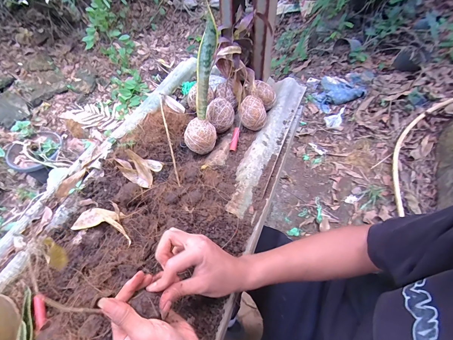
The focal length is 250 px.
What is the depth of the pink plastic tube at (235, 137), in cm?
53.6
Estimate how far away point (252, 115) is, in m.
0.519
